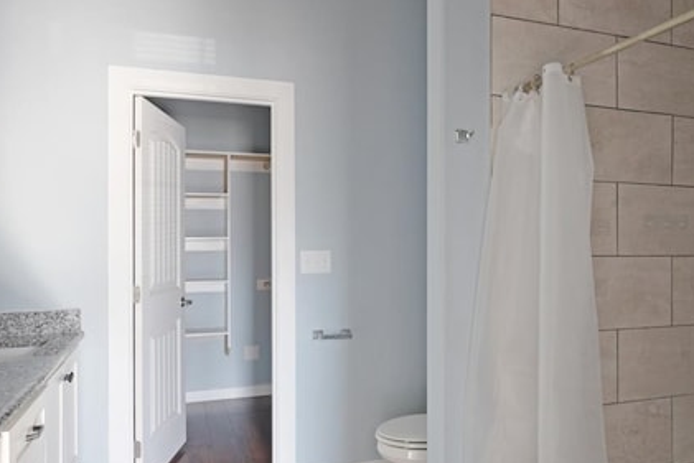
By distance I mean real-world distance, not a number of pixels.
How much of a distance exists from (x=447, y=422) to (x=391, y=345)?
96 cm

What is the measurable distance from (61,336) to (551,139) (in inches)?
79.1

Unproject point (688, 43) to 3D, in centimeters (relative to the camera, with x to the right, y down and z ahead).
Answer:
(138, -76, 214)

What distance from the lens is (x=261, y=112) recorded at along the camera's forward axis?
4145 mm

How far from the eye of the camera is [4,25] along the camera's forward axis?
2.09 m

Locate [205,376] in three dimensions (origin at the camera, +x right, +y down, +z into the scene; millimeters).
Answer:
(-1156, 1180, 4008)

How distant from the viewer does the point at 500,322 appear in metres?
1.66

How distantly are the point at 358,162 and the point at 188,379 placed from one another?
244 cm

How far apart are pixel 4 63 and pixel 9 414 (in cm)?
165

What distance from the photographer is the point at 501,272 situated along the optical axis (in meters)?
1.68

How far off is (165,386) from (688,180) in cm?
264

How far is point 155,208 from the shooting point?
2509 mm

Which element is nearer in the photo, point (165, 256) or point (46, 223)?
point (46, 223)

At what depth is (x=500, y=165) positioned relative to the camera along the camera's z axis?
1.73 metres

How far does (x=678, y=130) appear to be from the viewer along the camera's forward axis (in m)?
2.10

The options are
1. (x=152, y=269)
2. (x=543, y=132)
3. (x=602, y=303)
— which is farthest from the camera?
(x=152, y=269)

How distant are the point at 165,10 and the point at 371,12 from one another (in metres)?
1.05

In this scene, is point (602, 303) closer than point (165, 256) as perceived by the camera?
Yes

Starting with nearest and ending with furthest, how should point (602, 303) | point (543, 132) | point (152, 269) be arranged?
point (543, 132)
point (602, 303)
point (152, 269)

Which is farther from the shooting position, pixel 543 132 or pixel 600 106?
pixel 600 106

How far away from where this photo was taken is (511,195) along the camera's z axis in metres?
1.69

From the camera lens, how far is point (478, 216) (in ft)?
5.94

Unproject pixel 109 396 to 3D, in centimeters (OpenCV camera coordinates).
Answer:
(-107, 75, 221)
